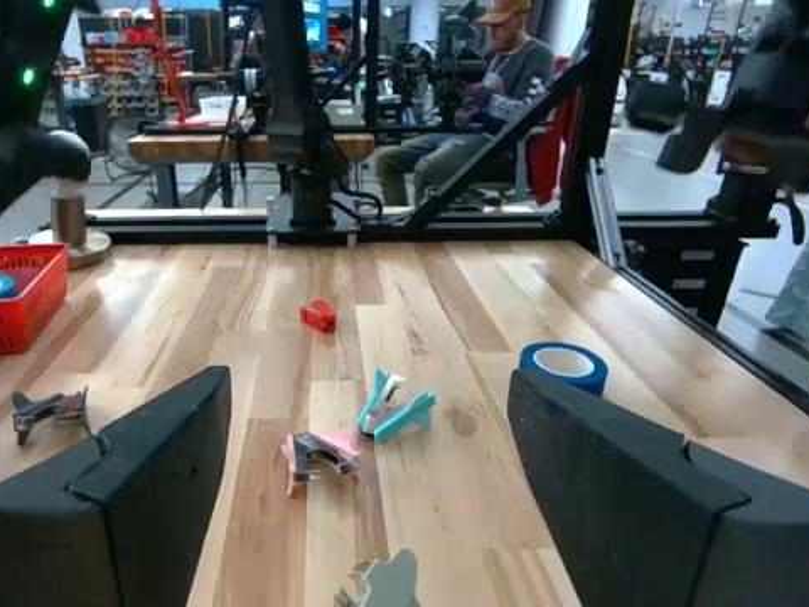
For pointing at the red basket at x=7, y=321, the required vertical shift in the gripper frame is down.
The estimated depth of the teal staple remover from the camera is 38.3 centimeters.
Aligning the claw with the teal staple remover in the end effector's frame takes 2.9 centimeters to the right and 14.8 centimeters down.
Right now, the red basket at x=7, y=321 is 45.0 centimeters from the gripper tips.
